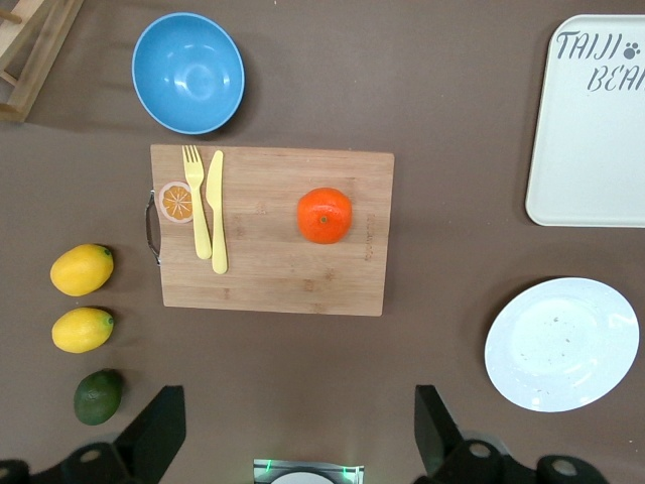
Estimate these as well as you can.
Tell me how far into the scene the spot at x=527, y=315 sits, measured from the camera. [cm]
About 58.5 centimeters.
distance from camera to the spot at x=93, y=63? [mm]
505 millimeters from the camera.
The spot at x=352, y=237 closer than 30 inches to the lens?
yes
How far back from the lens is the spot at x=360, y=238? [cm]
That's 55.0 centimeters.
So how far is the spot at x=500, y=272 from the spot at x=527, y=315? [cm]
Close to 8.0 centimeters.
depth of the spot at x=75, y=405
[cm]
Its depth is about 58.8 centimeters.
